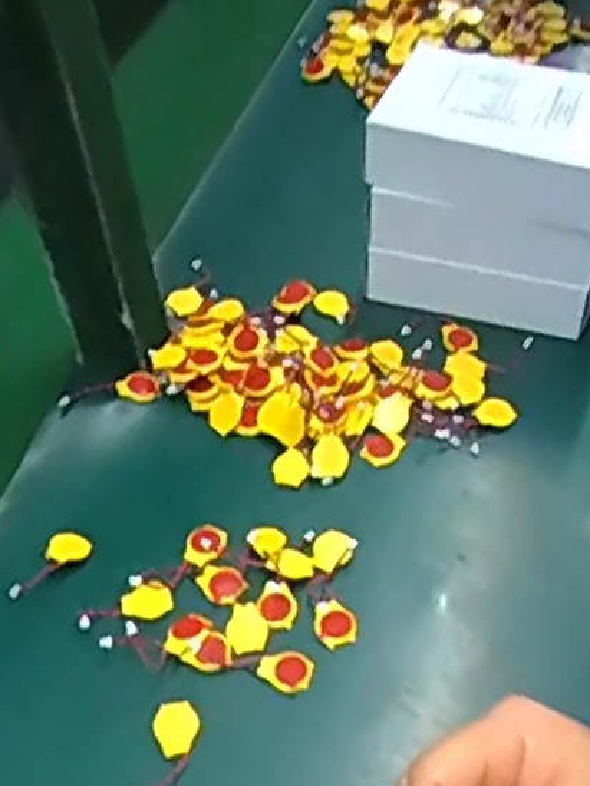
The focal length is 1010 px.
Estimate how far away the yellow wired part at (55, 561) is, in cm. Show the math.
Edge pixels: (6, 593), (93, 544)
True span ~ 5.1 cm
Span in pixels = sqrt((93 - 6)**2 + (593 - 544)**2) = 100 px
Distance = focal length * true span / span in pixels = 1010 * 5.1 / 100 = 51.5 cm
